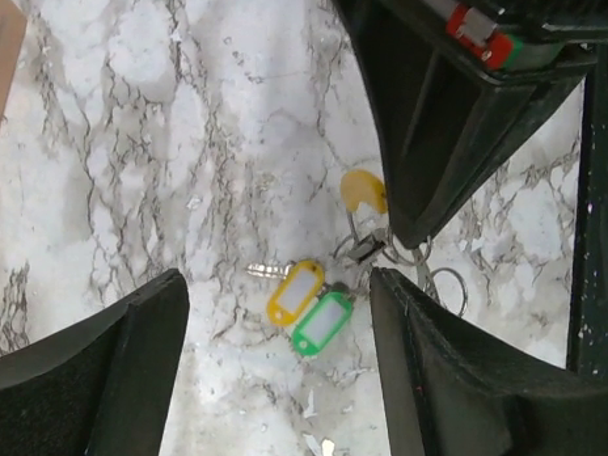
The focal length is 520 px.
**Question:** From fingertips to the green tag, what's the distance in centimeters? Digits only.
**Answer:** 21

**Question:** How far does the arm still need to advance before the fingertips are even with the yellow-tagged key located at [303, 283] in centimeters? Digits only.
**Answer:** 11

